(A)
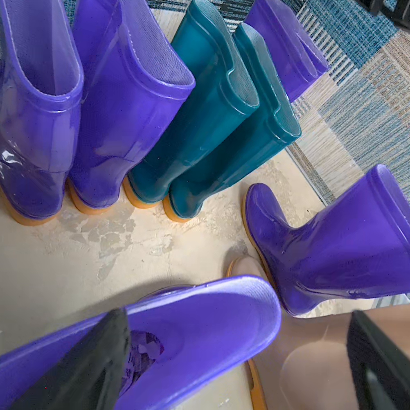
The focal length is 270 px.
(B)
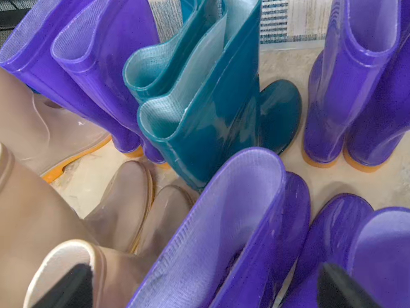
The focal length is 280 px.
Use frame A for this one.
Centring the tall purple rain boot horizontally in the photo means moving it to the left.
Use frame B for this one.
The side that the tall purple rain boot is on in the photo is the right.
